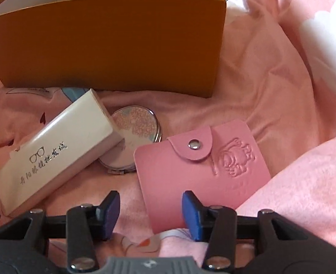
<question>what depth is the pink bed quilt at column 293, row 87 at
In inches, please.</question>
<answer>8.9 inches</answer>
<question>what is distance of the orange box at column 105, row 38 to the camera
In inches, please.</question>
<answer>7.8 inches</answer>
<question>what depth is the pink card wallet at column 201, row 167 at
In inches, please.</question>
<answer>7.2 inches</answer>
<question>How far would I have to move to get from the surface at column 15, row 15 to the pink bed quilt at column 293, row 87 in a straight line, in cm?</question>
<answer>30.6 centimetres</answer>
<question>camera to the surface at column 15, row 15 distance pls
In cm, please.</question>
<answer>17.4 centimetres</answer>
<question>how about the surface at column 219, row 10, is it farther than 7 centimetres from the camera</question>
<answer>yes</answer>
